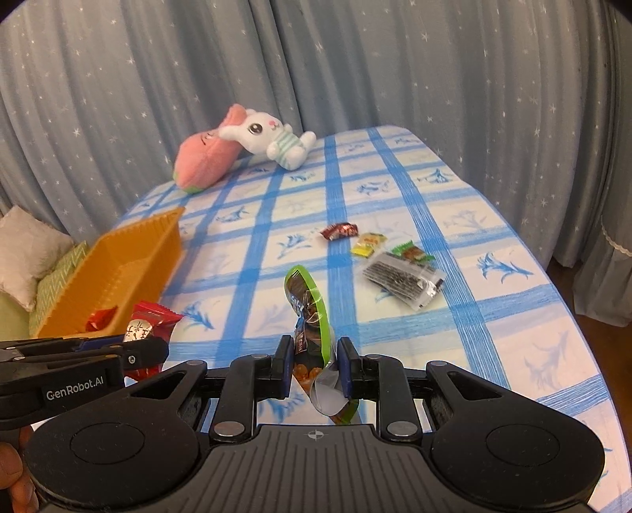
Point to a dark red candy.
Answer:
[339,230]

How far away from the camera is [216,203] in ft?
1.883

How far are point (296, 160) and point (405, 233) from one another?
12.46 inches

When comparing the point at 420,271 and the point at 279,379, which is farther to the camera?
the point at 420,271

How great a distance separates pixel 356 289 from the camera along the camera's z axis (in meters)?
0.311

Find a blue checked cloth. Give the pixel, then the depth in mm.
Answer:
(454, 189), 410 mm

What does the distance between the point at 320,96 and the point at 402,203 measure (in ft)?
1.664

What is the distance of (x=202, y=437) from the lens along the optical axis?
5.4 cm

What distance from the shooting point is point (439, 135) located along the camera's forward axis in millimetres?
789

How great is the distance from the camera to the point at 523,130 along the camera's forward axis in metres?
0.755

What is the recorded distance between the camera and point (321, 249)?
377mm

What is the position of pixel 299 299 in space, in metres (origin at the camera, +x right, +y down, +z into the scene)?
(-0.009, 0.014, 0.164)

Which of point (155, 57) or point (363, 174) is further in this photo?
point (155, 57)

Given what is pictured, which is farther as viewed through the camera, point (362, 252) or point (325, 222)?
point (325, 222)

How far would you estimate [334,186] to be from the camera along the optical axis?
49.6 centimetres

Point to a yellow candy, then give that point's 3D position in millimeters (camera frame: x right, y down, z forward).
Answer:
(367, 244), at (62, -35, 347)

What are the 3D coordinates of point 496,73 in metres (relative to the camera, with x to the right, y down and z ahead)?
(0.592, -0.655, 0.663)

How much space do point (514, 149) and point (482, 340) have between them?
974 millimetres

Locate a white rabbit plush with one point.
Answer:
(272, 138)

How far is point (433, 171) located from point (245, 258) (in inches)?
13.63

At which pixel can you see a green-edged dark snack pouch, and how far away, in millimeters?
(312,311), 151 millimeters

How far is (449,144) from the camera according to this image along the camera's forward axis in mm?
798

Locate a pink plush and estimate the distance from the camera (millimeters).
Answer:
[205,161], 592 millimeters
